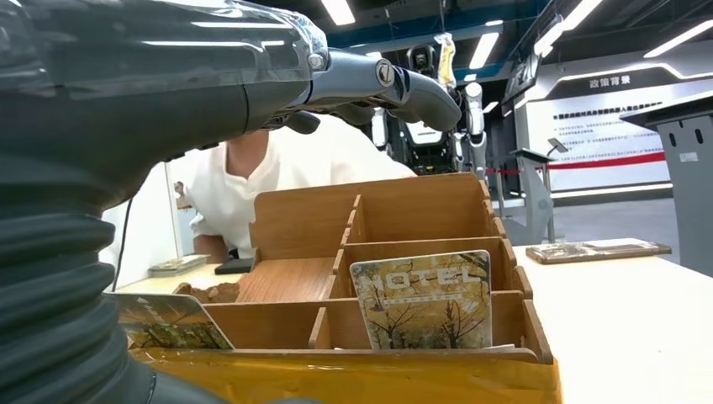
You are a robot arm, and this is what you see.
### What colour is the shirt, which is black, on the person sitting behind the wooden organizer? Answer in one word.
White

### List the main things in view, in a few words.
Robotic hand, wooden organizer, printed cards, person, table, background robot, display wall

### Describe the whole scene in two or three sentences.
A dark robotic hand reaches over a brown wooden organizer with several compartments, one of which holds a card printed with the word HOTEL and bare trees. A person in a light top sits behind it at a pale table. In the background are a white and black robot, ceiling lights and a large display wall with Chinese text.

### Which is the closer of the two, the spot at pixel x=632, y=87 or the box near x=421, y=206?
box near x=421, y=206

